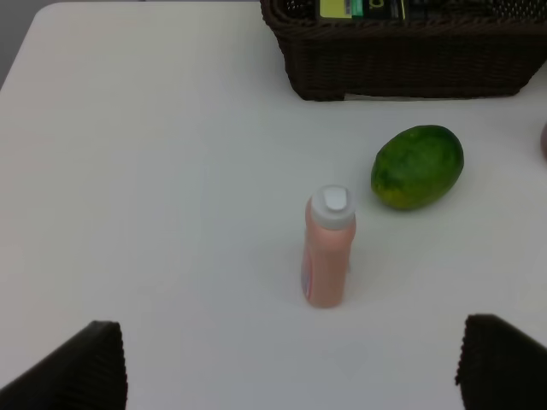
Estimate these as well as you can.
The pink bottle at (328,248) vs the dark basket at (410,68), which is nearer the lens?
pink bottle

Any idea how wide the lime at (417,166) is in millimetres? Number only.
79

Estimate the pink bottle at (328,248)'s real width, not how big it looks in the image. Give it in millimetres. Number only.
31

Can you estimate how far the lime at (417,166) is from the dark basket at (410,68) in millimetres? Number only.
135

